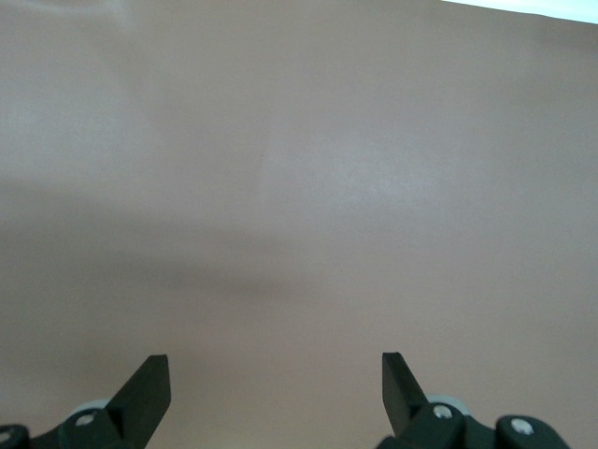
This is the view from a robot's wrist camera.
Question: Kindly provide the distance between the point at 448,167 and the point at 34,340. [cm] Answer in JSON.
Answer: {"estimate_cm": 83.4}

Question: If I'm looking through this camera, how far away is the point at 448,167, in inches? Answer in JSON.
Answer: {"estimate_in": 25.0}

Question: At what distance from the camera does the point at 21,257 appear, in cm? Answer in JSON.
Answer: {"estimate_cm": 66.9}

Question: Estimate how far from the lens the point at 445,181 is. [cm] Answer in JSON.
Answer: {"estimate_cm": 63.8}

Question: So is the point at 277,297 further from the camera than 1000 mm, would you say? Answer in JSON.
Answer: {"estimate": false}

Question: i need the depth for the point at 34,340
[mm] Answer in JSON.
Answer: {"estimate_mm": 681}

